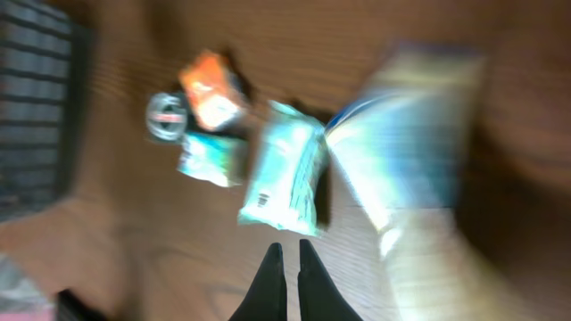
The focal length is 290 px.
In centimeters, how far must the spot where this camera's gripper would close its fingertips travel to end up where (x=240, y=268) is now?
27.1

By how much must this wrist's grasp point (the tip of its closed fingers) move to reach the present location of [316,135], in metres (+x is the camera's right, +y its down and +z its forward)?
(0.030, -0.056, 0.166)

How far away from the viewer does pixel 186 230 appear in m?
0.386

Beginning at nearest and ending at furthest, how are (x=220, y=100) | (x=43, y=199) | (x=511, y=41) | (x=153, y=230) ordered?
(x=511, y=41) < (x=220, y=100) < (x=153, y=230) < (x=43, y=199)

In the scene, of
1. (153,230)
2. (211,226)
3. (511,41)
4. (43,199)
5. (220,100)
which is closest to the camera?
(511,41)

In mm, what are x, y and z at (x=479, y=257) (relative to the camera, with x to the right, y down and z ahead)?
(154, 77, 224)

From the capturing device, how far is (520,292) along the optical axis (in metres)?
0.212

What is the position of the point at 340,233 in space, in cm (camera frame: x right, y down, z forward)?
(5.6, 7.2, 28.0)

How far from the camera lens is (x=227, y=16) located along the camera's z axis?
34.1 centimetres

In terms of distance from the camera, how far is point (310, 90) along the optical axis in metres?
0.290

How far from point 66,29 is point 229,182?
0.378m

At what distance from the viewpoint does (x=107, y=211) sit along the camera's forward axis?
1.576ft

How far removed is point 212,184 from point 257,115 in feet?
0.346

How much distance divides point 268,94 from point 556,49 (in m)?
0.236

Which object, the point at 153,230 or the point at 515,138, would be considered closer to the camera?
the point at 515,138

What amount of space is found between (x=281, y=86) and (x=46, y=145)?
41.2 centimetres

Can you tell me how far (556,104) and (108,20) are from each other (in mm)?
570

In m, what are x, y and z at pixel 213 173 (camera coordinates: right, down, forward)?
(-0.075, 0.015, 0.313)

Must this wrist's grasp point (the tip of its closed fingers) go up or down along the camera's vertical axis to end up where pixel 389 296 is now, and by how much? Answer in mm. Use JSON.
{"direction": "down", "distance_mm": 89}

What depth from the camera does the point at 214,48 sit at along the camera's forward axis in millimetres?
352

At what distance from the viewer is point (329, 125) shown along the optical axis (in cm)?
27.9

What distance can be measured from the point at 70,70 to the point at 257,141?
0.362 meters

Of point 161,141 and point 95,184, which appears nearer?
point 161,141

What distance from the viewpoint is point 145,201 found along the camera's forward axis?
42.8cm

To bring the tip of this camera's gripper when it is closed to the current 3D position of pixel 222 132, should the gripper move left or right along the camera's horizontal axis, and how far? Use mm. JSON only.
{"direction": "left", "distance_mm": 72}

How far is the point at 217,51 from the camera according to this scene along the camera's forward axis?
350 millimetres

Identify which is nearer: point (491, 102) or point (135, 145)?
point (491, 102)
